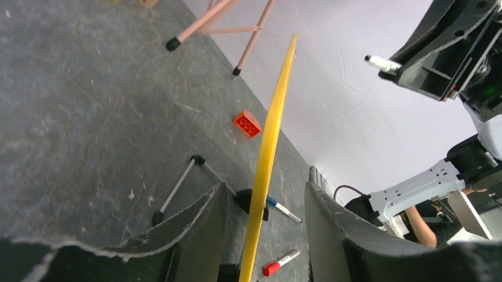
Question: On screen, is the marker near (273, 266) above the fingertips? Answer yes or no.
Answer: No.

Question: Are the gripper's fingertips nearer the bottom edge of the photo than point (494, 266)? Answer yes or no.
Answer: No.

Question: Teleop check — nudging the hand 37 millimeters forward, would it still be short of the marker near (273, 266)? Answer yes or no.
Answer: Yes.

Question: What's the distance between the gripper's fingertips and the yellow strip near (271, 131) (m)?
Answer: 0.037 meters.

